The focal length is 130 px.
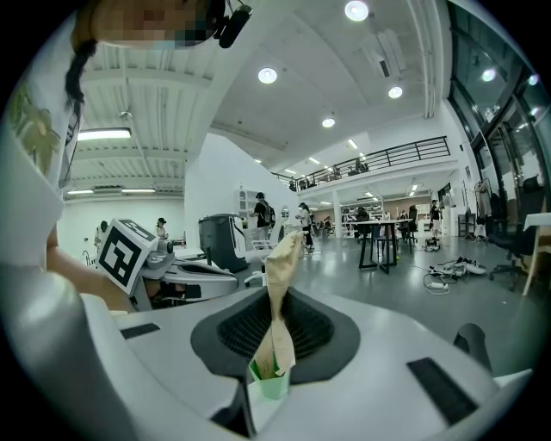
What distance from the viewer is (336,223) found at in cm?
602.3

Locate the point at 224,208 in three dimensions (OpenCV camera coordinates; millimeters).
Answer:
(-1425, -372, 3272)

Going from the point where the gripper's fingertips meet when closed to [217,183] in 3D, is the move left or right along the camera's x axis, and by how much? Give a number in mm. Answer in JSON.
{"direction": "left", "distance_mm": 1589}

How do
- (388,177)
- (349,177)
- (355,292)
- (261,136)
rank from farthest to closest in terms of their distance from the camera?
(261,136)
(349,177)
(388,177)
(355,292)

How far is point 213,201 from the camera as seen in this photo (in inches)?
119.38

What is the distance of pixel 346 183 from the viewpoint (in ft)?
17.87

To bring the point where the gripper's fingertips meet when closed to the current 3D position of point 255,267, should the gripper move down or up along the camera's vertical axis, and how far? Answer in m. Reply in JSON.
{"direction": "down", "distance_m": 0.841}

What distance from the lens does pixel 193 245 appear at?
7.363ft

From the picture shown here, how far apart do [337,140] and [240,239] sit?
735.9 cm

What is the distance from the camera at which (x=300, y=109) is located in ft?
14.93

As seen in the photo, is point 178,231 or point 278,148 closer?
point 178,231

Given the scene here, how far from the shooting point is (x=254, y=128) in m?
5.60

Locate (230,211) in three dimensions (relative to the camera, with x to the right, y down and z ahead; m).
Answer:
(-1.305, -0.313, 3.406)

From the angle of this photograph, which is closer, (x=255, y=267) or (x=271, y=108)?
(x=255, y=267)

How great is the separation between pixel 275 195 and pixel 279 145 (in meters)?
4.23

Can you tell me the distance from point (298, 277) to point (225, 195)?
9.003 ft

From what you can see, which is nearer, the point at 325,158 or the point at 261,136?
the point at 261,136

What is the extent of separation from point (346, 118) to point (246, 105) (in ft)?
14.80

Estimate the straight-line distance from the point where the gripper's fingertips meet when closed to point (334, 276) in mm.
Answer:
2009

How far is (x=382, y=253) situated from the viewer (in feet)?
7.88

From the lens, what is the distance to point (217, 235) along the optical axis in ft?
6.74

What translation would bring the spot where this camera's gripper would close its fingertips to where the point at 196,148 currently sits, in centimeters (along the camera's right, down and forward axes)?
(-157.8, -149.9, 198.0)

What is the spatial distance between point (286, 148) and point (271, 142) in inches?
42.17

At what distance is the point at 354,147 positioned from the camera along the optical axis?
22.216ft

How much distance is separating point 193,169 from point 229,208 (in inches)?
54.37

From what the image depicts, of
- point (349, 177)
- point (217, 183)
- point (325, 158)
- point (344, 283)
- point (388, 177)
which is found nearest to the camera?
point (344, 283)

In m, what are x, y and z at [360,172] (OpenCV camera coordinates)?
(3.804, -2.341, 5.263)
